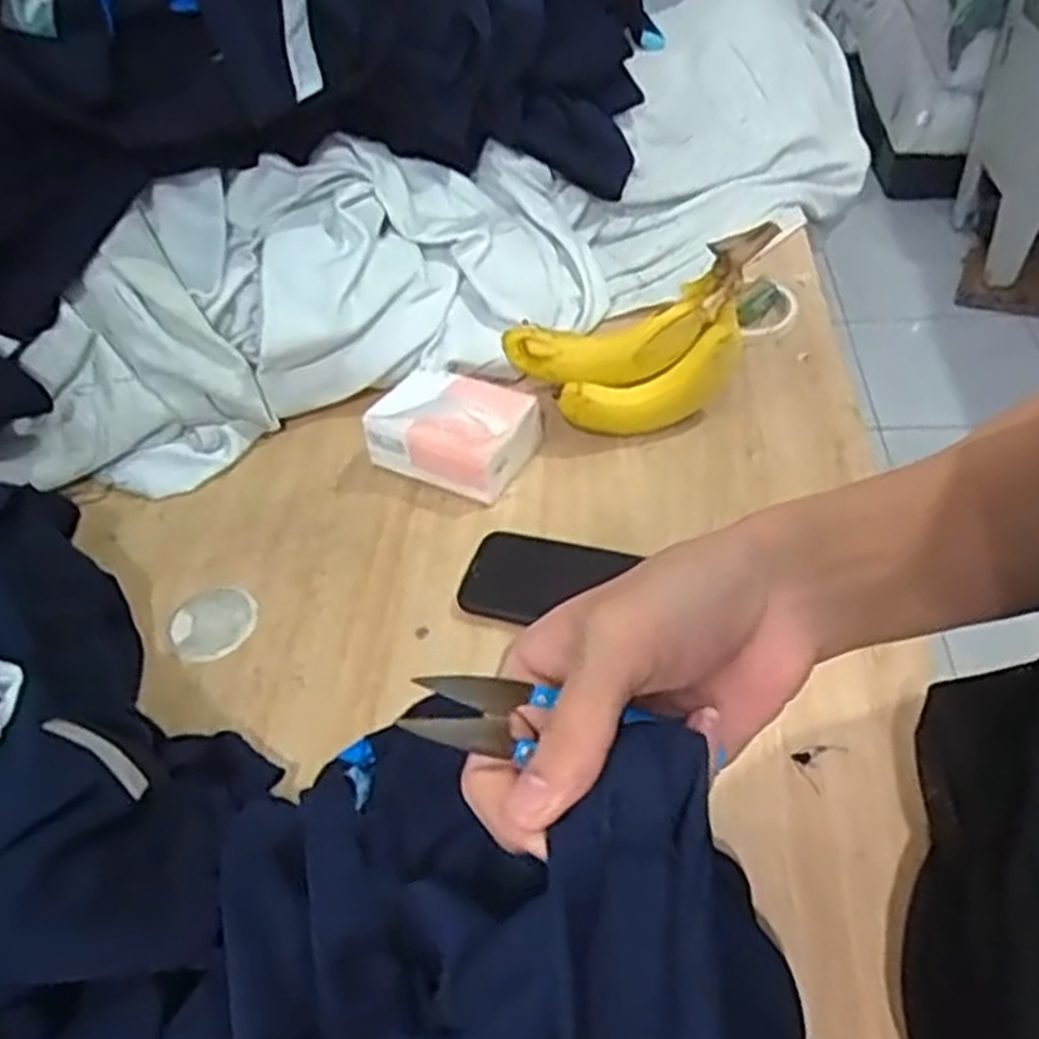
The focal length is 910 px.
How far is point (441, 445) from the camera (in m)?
0.71
